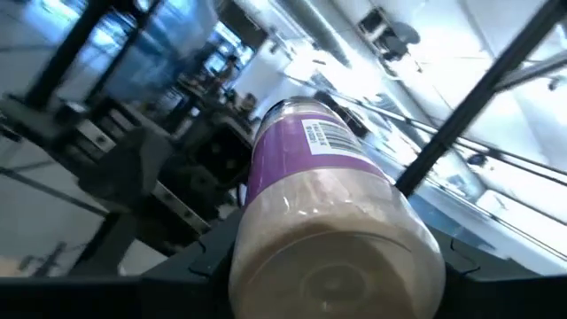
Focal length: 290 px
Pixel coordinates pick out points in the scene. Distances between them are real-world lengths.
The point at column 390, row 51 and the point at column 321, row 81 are 144 centimetres apart.
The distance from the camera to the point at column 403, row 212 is 6 centimetres.
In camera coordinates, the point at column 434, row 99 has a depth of 396 centimetres.
